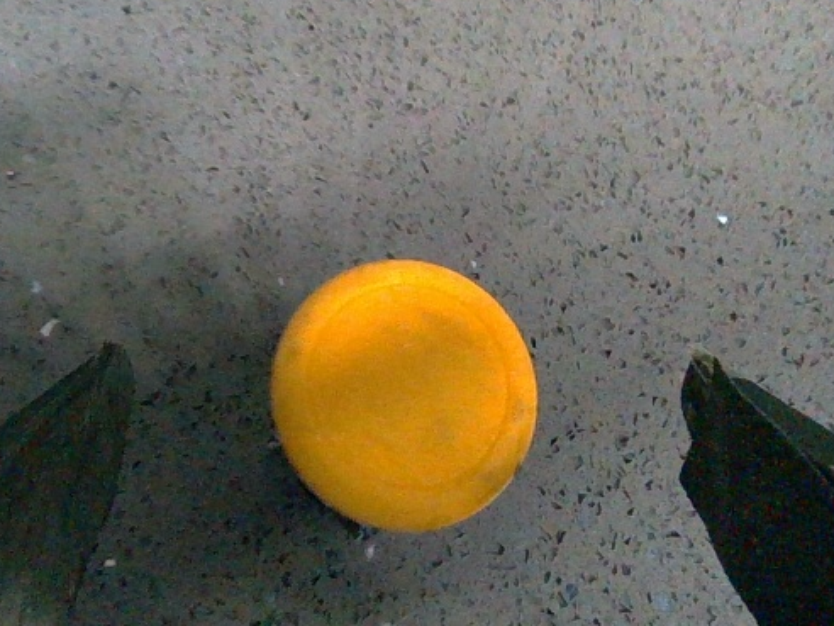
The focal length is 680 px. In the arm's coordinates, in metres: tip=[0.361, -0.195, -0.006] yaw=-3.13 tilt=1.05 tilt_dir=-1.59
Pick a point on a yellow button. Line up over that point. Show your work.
Yellow button: pixel (404, 394)
Going straight down, the gripper lands at: (399, 371)
Gap right in the image ≈ -0.001 m
Gap up in the image ≈ -0.006 m
Image right, in the arm's axes = (cos(yaw), sin(yaw)) = (cos(-3.13), sin(-3.13)) = (-1.000, -0.012)
Image up, in the arm's axes = (-sin(yaw), cos(yaw)) = (0.012, -1.000)
Move = gap right * image right + gap up * image up = -0.001 * (-1.000, -0.012) + (-0.006) * (0.012, -1.000) = (0.001, 0.006) m
Goal = tip + move = (0.361, -0.195) + (0.001, 0.006) = (0.362, -0.189) m
Distance to move = sqrt(0.001^2 + 0.006^2) = 0.006 m
Lined up already (within 0.02 m)? 0.006 < 0.02, so yes
